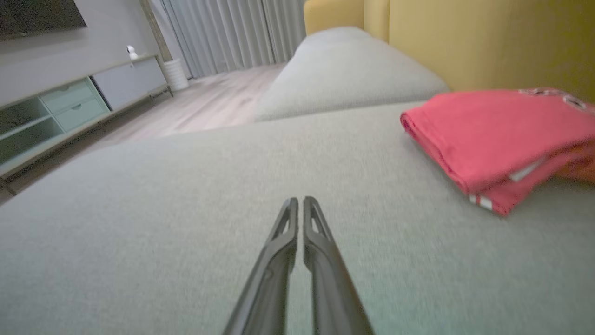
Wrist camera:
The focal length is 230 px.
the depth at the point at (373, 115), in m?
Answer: 0.376 meters
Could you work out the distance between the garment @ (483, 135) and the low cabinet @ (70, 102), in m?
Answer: 2.497 meters
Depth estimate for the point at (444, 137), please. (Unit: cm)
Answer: 22.6 centimeters
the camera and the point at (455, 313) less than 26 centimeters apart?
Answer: yes
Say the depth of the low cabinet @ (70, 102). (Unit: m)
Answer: 1.682 meters
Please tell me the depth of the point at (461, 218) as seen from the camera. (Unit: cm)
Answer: 19.0 centimeters
